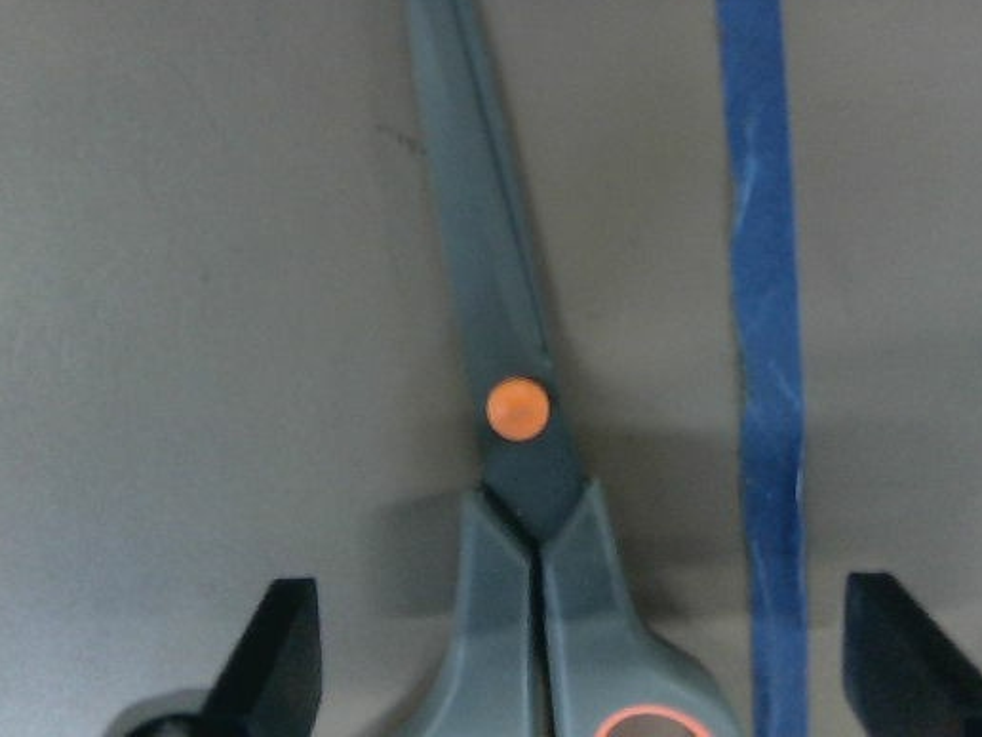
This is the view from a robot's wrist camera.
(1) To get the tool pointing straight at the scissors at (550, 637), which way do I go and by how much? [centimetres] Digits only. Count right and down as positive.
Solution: -0.5, 0.2
